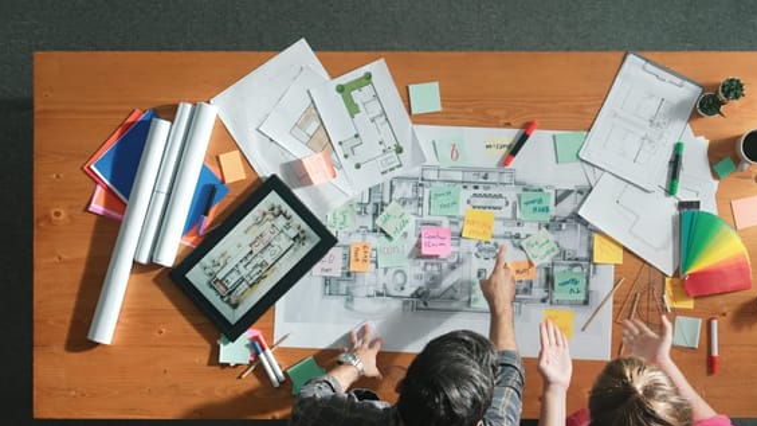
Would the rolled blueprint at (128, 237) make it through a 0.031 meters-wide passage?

no

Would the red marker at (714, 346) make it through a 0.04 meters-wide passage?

yes

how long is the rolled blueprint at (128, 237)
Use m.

0.6

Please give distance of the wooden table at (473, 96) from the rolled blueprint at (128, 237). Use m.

0.9

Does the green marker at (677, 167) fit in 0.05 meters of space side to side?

yes

